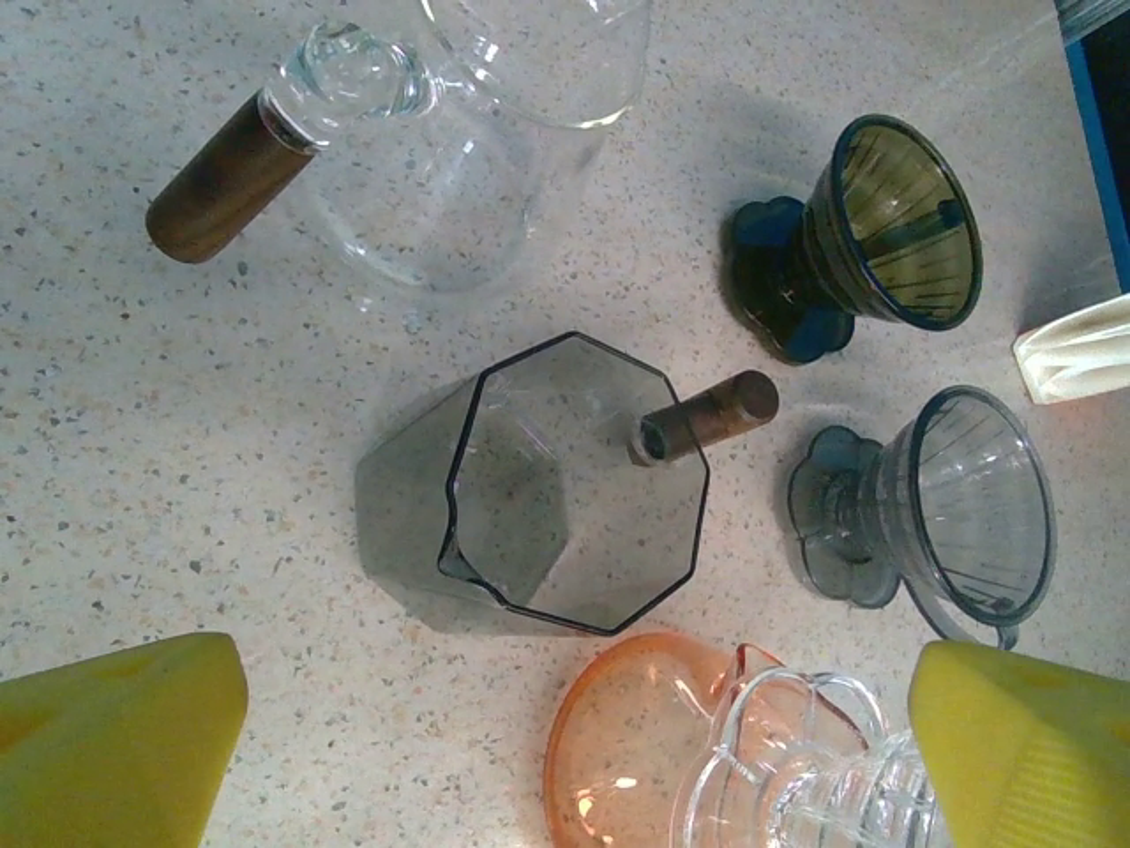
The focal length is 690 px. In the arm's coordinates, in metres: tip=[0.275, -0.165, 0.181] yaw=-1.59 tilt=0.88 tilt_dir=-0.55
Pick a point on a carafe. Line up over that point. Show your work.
Carafe: at (645, 751)
Spot straight below the gripper: (321, 629)
Gap right in the picture: about 0.135 m
Gap up in the picture: about -0.051 m
Picture right, in the arm's axes = (cos(yaw), sin(yaw)) = (cos(-1.59), sin(-1.59)) = (-0.019, -1.000)
Picture up, in the arm's axes = (-sin(yaw), cos(yaw)) = (1.000, -0.019)
Move = gap right * picture right + gap up * picture up = 0.135 * (-0.019, -1.000) + (-0.051) * (1.000, -0.019) = (-0.054, -0.134) m
Goal = tip + move = (0.275, -0.165) + (-0.054, -0.134) = (0.221, -0.299) m
Length of the move = sqrt((-0.054)^2 + (-0.134)^2) = 0.144 m
Lined up to begin with (within 0.02 m)? 0.144 >= 0.02, so no
